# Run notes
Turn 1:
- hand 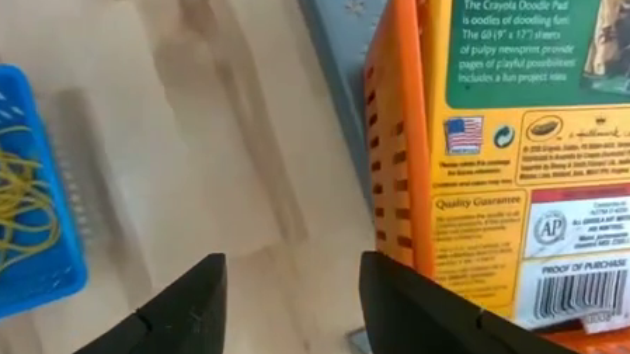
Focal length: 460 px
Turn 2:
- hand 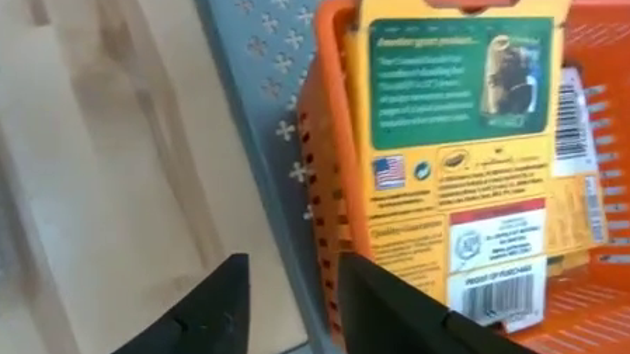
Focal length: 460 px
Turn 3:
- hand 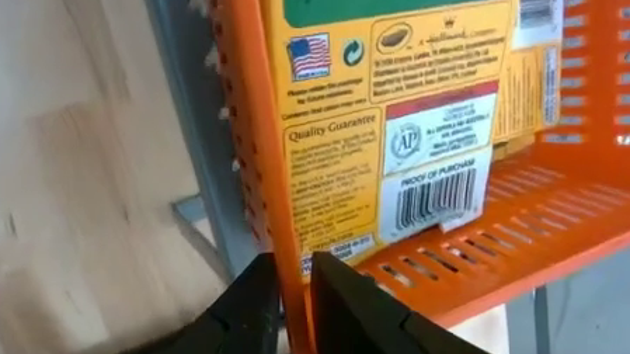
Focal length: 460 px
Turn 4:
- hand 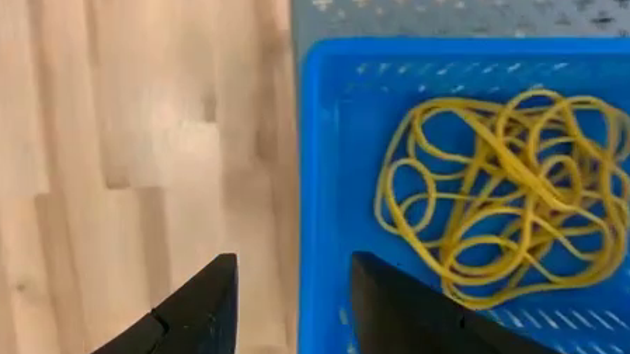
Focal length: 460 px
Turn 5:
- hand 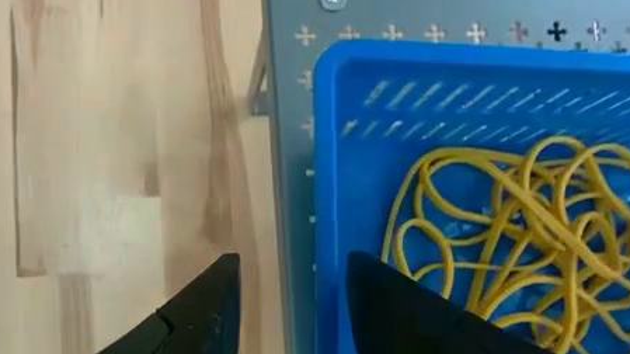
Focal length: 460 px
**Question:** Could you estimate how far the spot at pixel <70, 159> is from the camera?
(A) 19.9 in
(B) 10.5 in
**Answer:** B

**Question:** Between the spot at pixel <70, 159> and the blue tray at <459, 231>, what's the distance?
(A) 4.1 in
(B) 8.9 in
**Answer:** B

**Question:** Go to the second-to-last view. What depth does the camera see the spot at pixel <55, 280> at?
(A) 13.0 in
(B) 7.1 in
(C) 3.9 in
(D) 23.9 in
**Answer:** A

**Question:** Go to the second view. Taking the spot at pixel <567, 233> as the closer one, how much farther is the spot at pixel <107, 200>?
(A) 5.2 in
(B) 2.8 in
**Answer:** B

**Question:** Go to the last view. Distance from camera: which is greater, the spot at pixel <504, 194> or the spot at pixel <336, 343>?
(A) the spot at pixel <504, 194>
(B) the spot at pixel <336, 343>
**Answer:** A

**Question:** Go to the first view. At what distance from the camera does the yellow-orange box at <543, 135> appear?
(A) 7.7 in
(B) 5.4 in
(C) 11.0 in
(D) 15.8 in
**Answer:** B

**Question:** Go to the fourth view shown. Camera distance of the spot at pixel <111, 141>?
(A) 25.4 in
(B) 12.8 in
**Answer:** B

